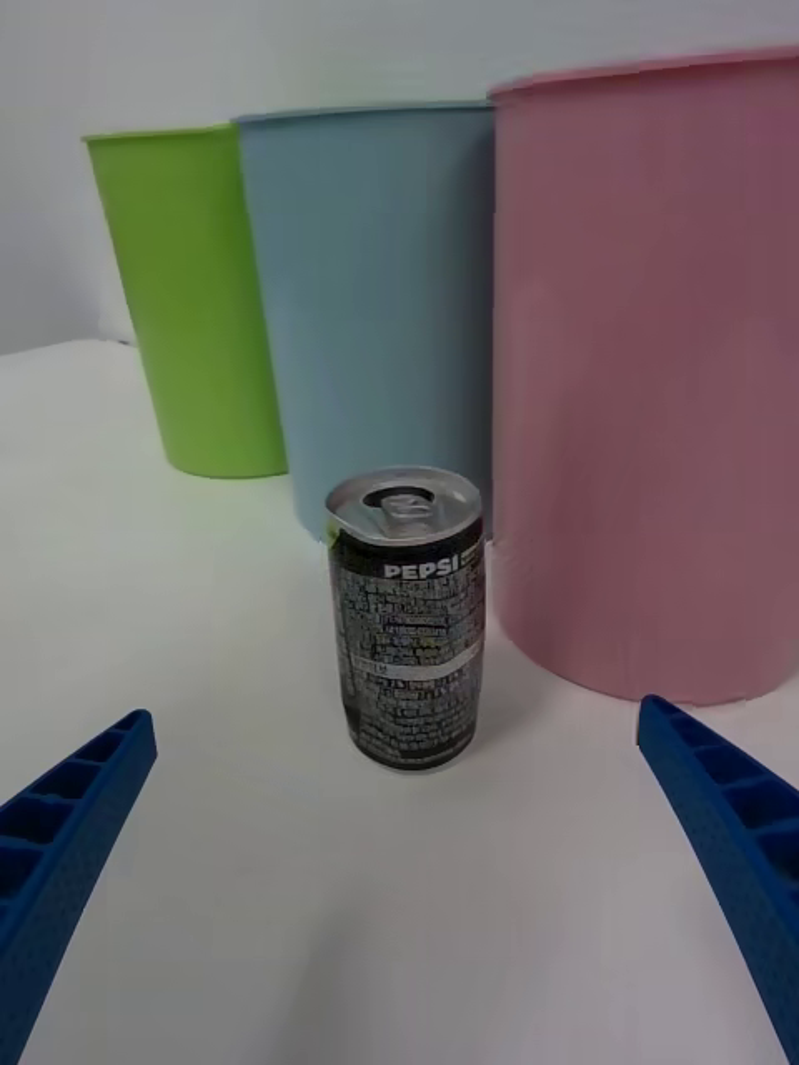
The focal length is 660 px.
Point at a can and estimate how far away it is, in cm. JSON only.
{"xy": [405, 616], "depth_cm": 21.4}
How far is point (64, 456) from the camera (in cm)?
53.7
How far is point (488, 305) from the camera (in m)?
0.315
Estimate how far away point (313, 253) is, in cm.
30.3
